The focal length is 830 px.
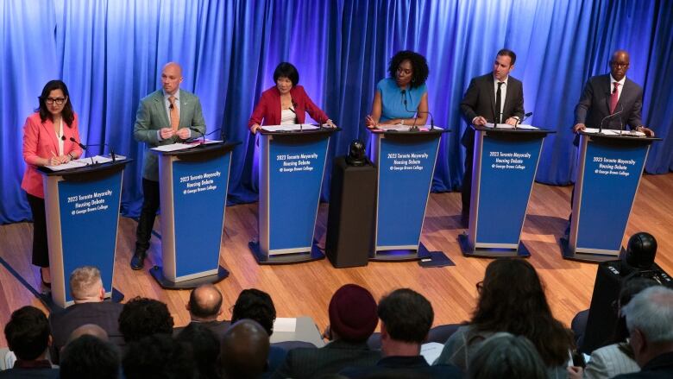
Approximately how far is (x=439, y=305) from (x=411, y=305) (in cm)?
285

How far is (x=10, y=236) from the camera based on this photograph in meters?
6.58

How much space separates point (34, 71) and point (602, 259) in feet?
15.6

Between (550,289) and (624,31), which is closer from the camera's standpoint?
(550,289)

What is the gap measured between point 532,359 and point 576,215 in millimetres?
4548

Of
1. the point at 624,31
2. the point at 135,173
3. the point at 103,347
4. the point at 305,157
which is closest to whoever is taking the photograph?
the point at 103,347

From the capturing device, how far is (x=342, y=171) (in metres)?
6.18

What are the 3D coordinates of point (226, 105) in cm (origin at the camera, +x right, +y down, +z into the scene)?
(-98, -74, 741)

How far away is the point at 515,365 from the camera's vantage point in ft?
7.55

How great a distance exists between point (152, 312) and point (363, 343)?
90cm

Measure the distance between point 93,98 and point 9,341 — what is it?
3.86 m

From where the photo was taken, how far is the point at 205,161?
18.5ft

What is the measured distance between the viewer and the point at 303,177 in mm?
6191

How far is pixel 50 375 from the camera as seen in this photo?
305 cm

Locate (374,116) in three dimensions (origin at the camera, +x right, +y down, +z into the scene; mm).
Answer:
(308, -581, 6680)

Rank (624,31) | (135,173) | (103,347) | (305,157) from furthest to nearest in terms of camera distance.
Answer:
(624,31), (135,173), (305,157), (103,347)

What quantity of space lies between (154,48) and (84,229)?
2.14 m

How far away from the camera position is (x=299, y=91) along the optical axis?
6.60 metres

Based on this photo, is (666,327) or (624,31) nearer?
(666,327)

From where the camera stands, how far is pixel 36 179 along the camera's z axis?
5383 millimetres

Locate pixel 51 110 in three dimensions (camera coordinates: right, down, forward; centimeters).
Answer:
(-182, -51, 532)

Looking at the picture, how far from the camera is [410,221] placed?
654cm

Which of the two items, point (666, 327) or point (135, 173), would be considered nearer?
point (666, 327)
